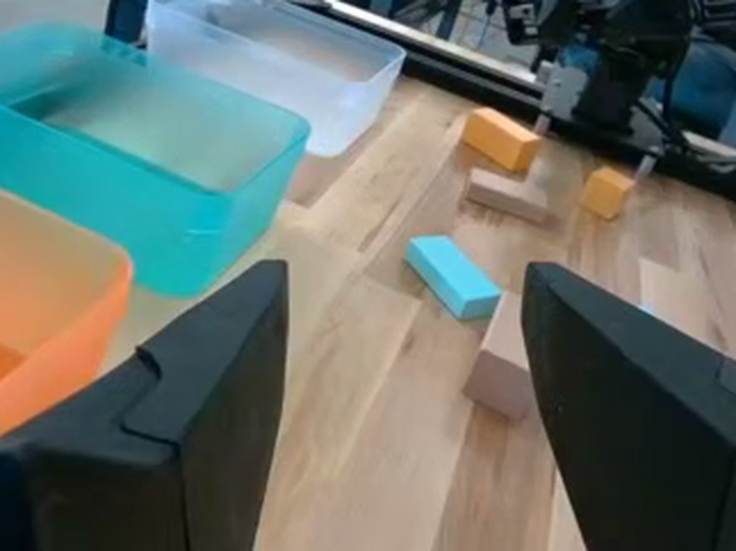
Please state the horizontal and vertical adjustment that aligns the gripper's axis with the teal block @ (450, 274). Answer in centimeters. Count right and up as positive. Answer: 4.6, -14.8
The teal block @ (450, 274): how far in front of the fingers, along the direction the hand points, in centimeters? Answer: 28.9
